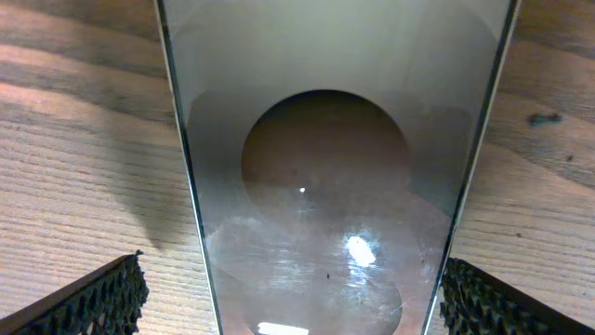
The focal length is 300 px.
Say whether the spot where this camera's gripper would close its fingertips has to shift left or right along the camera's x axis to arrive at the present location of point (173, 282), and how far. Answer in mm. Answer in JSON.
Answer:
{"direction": "left", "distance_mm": 48}

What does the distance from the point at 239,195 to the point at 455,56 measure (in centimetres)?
7.4

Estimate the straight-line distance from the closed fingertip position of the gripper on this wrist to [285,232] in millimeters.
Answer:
15

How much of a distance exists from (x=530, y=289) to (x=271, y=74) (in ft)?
0.400

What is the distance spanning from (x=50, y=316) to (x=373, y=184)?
85 millimetres

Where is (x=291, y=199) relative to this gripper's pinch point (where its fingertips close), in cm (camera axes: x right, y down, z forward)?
(-0.2, -2.3, 0.3)

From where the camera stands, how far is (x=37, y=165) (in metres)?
0.096

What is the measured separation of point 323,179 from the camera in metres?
0.095

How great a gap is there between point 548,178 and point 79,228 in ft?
0.516

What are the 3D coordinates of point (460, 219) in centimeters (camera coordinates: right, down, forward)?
(5.3, 1.7, 9.9)

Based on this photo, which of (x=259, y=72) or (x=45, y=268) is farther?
(x=45, y=268)

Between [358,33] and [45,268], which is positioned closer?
[358,33]

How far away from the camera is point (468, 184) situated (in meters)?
0.094

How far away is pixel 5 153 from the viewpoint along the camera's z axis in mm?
95

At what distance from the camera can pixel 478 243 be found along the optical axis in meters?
0.104

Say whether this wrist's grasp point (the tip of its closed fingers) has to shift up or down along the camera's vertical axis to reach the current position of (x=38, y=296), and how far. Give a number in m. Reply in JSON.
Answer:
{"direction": "down", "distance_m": 0.019}

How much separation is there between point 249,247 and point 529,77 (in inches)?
3.89

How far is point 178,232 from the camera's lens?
106 mm

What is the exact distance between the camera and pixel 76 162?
0.095m

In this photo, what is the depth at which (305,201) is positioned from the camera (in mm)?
98

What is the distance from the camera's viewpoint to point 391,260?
0.355 ft

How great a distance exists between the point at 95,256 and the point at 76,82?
0.066m

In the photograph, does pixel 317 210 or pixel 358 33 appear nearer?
pixel 358 33

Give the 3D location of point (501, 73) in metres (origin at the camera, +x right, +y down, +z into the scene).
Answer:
(0.053, -0.025, 0.079)

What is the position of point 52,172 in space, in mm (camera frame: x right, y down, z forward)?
(-81, 1, 97)
